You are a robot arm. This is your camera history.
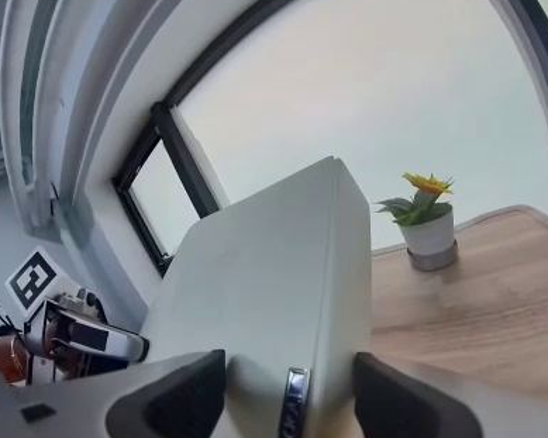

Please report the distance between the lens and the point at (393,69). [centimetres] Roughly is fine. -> 66
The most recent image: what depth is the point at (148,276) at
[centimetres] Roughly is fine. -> 164
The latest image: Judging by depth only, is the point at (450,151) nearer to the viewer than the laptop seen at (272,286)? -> no
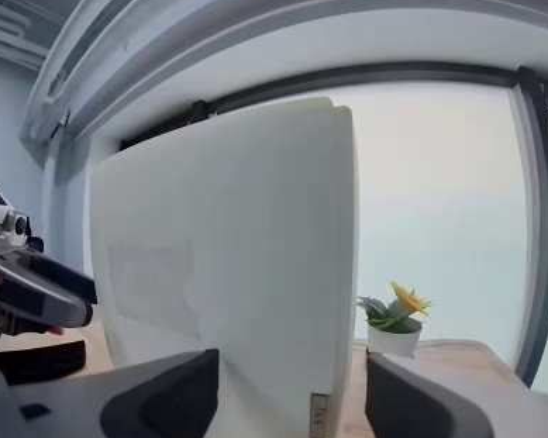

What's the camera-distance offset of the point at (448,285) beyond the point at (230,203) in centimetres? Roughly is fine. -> 57
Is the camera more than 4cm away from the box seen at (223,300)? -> yes
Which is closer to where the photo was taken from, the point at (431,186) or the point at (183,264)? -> point at (183,264)
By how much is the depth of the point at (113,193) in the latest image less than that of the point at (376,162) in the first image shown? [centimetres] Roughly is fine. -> 67
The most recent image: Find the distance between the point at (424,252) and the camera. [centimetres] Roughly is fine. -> 73
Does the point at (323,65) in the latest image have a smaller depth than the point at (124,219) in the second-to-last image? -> yes
